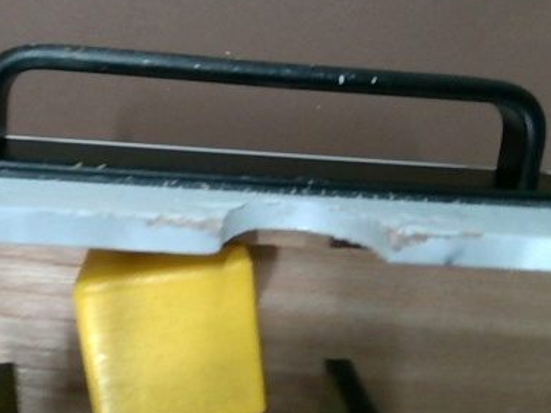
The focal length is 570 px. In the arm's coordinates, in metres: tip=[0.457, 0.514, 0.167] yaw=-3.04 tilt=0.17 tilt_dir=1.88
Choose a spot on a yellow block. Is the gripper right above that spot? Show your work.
Yellow block: pixel (170, 342)
Spot straight below the gripper: (171, 374)
Gap right in the picture ≈ 0.001 m
Gap up in the picture ≈ 0.017 m
Picture right, in the arm's axes = (cos(yaw), sin(yaw)) = (cos(-3.04), sin(-3.04)) = (-0.995, -0.101)
Picture up, in the arm's axes = (-sin(yaw), cos(yaw)) = (0.101, -0.995)
Move = gap right × picture right + gap up × picture up = 0.001 × (-0.995, -0.101) + 0.017 × (0.101, -0.995) = (0.001, -0.017) m
New position = tip + move = (0.457, 0.514) + (0.001, -0.017) = (0.458, 0.497) m
Length of the move = √(0.001² + (-0.017)²) = 0.017 m
Lined up (within 0.02 m)? 0.017 < 0.02, so yes
